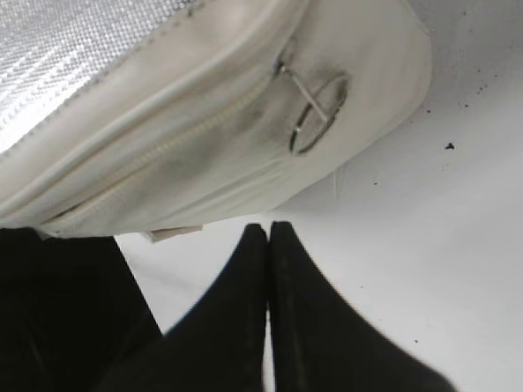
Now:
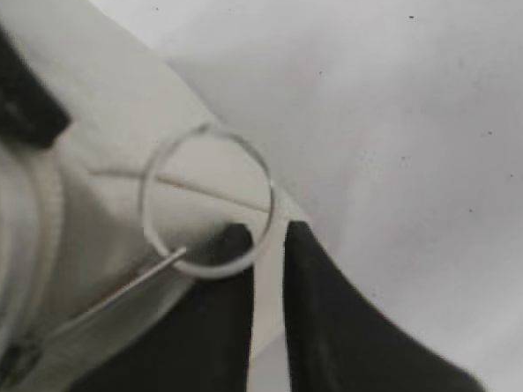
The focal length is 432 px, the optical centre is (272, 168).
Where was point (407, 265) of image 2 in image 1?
[505, 63]
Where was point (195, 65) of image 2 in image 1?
out of view
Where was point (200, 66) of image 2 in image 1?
out of view
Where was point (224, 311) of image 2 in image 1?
on the gripper
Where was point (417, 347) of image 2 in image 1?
on the gripper
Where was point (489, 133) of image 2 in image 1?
out of view
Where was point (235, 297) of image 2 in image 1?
on the gripper
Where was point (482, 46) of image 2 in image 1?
out of view
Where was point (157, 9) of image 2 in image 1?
out of view
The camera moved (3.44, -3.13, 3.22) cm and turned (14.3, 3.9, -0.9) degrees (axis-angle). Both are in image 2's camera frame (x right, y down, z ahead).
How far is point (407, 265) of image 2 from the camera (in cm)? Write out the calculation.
Same point in image 1: (505, 63)
Lens distortion: small
Without the rotation = (505, 63) rotated by (-14.3, -3.9, 0.9) degrees = (463, 178)
Shift in y = 178 − 265 = -87 px
Pixels from centre = 178 − 168 = 10 px
Depth = (focal length × move down − pixels from centre × move ahead) ÷ shift = (432 × (-3.13) − 10 × 3.22) ÷ (-87) = (-1352.16 − 32.2) ÷ (-87) = -1384.36 ÷ (-87) = 15.9 cm
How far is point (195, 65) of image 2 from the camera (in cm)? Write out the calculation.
Same point in image 1: out of view, so can't triangulate
Depth ≈ 23.0 cm
